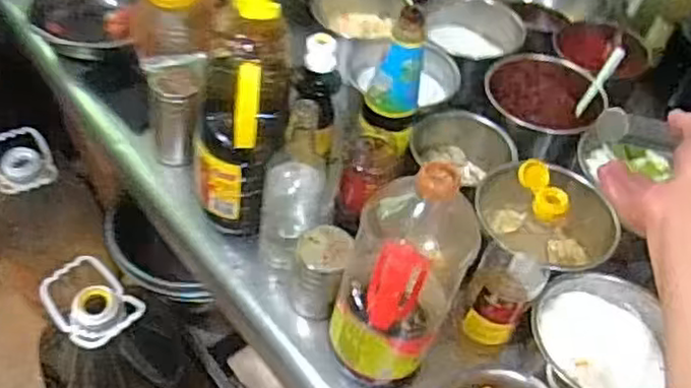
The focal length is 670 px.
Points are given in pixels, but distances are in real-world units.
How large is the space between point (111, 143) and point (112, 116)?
0.149ft

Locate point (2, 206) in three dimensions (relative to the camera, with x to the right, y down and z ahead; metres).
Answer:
(-0.750, 0.030, 1.388)

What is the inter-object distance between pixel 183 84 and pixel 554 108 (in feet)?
1.76

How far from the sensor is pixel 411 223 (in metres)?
0.61

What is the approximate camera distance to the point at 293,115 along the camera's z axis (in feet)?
2.27

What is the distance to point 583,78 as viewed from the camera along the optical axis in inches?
39.94

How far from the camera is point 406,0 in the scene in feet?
3.54

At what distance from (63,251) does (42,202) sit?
0.447 feet

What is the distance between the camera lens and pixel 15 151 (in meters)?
1.28

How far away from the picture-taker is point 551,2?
123.1 cm

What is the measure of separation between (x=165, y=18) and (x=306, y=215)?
15.04 inches

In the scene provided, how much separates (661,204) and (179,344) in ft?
3.61

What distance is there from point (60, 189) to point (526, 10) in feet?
3.48

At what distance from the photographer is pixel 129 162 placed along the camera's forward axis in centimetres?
96.8

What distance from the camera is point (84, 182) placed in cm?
152.5

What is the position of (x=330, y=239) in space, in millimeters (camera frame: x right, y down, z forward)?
(-19, 50, 757)

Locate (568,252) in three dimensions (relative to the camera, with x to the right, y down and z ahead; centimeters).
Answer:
(27.4, 7.2, 90.6)

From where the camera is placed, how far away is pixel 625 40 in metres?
1.10
